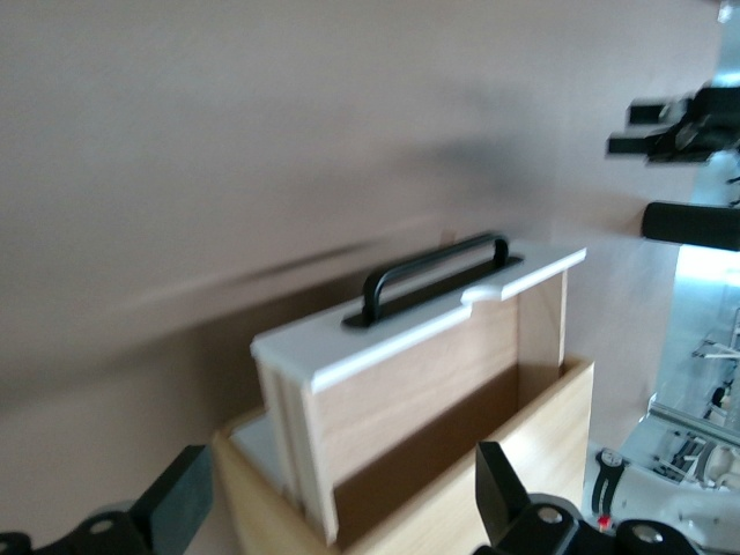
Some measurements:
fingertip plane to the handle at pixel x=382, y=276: 16.8 cm
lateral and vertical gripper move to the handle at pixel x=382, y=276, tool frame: right by 1.6 cm; up by 5.2 cm
